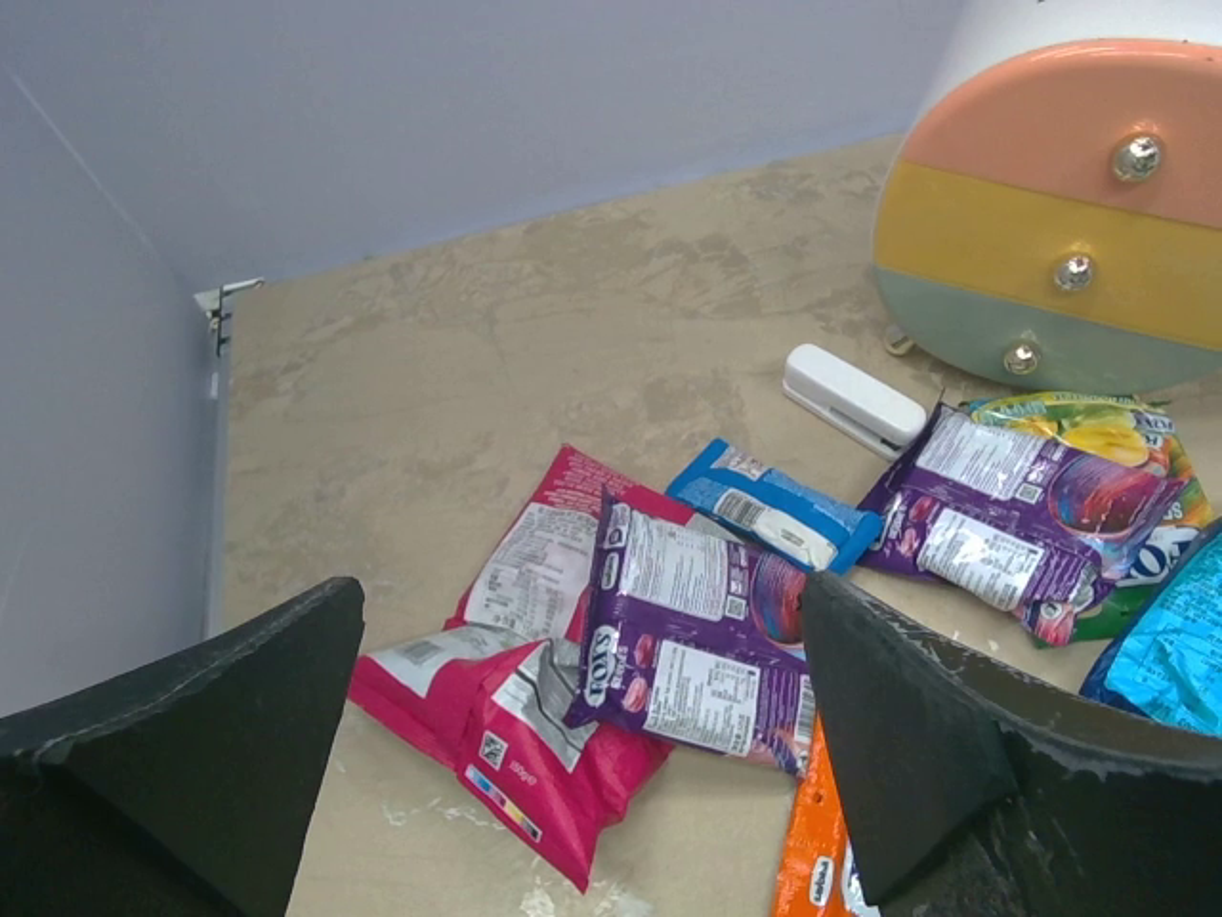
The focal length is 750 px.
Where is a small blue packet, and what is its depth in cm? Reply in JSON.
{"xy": [753, 497], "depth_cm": 48.6}
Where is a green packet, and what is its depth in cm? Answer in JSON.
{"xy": [1117, 428], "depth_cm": 47.6}
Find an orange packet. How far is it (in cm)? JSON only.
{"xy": [816, 879], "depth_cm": 38.8}
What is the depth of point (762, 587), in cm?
43.8
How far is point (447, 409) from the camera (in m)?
0.580
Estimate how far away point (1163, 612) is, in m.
0.411
